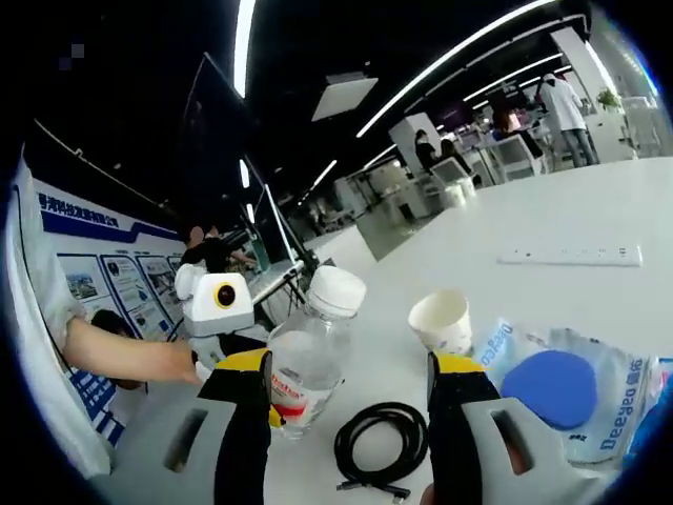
- If someone dragged the bottle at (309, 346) to the white strip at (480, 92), would that drag bring the object closer to the camera or farther from it?
- farther
- Across the image, toward the bottle, which way does the cup need to go? Left or right?
- left
- in the picture, is the white strip down or up relative to the bottle?
- up
